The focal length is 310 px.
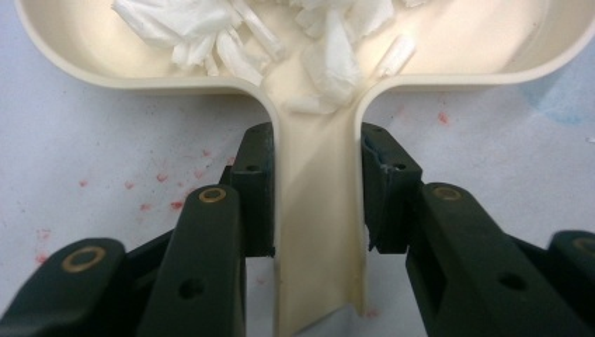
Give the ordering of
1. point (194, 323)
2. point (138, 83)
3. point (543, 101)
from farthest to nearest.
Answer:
point (543, 101), point (138, 83), point (194, 323)

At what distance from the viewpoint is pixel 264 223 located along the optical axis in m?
0.076

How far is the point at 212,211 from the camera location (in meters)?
0.064

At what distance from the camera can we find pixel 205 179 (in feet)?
0.367

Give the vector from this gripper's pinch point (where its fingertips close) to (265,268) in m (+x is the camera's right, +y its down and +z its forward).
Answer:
(-0.016, 0.040, 0.001)

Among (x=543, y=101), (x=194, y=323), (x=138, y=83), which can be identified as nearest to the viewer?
(x=194, y=323)

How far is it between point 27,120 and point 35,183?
0.93 inches

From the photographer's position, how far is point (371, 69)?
9.8 centimetres

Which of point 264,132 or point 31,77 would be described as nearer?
point 264,132

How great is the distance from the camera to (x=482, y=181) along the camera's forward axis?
110 mm

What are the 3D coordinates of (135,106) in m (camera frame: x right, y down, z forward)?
(-0.059, -0.023, 0.111)

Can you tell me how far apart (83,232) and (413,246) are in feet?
0.380

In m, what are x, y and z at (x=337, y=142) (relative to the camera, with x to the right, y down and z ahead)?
(0.013, -0.008, 0.097)

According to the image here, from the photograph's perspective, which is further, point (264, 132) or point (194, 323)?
point (264, 132)

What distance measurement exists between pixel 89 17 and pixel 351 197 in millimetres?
106

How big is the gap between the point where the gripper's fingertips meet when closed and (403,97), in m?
0.039

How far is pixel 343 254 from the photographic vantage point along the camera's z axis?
0.098 m

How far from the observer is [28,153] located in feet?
0.371

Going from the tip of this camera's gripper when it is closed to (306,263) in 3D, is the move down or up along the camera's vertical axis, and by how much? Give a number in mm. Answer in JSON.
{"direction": "down", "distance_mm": 35}

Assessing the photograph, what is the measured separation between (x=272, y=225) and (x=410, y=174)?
37 millimetres

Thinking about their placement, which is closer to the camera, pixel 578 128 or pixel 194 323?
pixel 194 323

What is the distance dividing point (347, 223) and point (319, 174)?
0.059 ft

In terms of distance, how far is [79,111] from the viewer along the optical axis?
0.112 meters

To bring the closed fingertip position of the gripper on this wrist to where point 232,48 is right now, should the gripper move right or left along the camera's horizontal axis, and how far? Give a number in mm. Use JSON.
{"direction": "left", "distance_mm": 25}

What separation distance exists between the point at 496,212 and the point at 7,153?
0.182m

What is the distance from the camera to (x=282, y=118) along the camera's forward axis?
0.098 metres

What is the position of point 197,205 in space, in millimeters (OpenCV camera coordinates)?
(-22, 8, 66)
